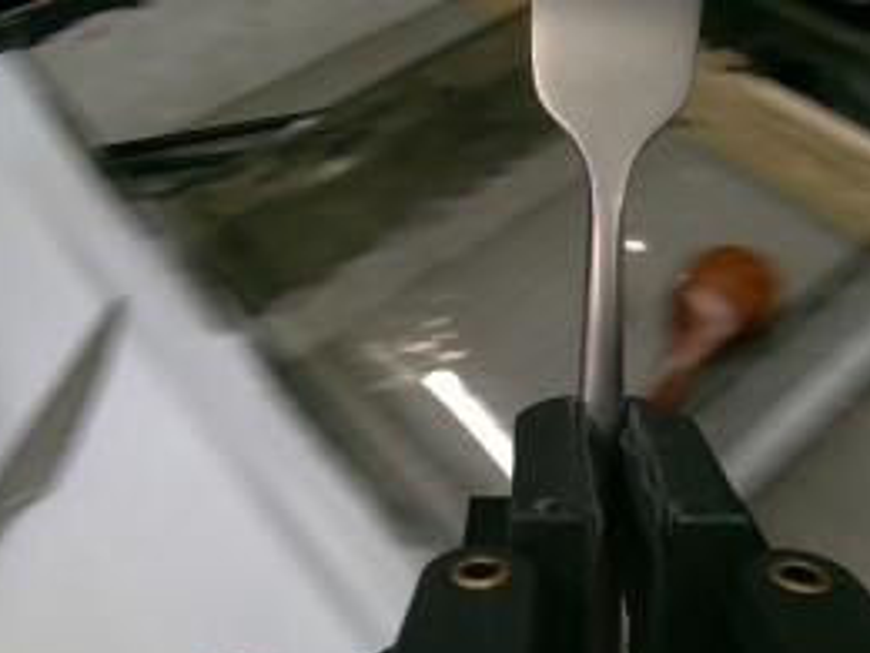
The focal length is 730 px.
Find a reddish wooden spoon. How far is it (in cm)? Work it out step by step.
Location: (731, 289)
Endpoints: (674, 288), (724, 346)
Apparent size = √((724 − 674)² + (346 − 288)²) = 77 px
True size ≈ 3.2 cm
Depth = focal length × true size ÷ apparent size = 730 × 3.2 ÷ 77 = 30.3 cm
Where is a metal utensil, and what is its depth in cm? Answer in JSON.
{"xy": [25, 477], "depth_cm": 27.3}
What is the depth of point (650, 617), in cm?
7.4
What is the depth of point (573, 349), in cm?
30.0
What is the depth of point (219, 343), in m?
0.309
